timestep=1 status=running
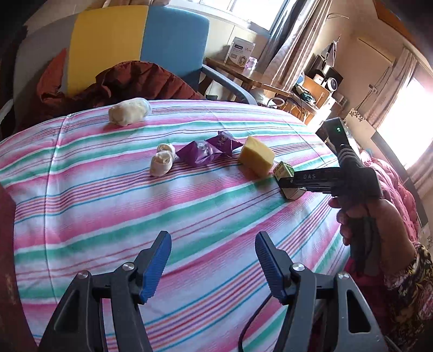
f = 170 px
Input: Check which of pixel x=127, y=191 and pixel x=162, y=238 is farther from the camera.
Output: pixel x=127, y=191
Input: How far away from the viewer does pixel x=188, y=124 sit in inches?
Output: 12.8 inches
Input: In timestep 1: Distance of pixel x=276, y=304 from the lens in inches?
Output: 6.1 inches
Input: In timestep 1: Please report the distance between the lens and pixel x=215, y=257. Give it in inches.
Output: 7.0 inches
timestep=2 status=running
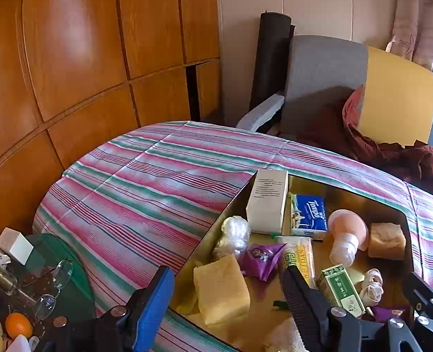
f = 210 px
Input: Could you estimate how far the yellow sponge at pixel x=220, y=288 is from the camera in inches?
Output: 8.1 inches
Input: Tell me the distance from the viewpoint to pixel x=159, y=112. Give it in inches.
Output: 38.1 inches
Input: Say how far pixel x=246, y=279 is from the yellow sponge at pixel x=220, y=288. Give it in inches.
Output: 2.2 inches
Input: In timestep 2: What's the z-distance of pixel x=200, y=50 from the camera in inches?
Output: 42.8 inches
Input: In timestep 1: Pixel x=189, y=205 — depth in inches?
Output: 8.4 inches
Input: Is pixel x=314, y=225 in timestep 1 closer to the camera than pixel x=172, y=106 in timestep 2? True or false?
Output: true
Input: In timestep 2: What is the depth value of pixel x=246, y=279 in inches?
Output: 9.8 inches
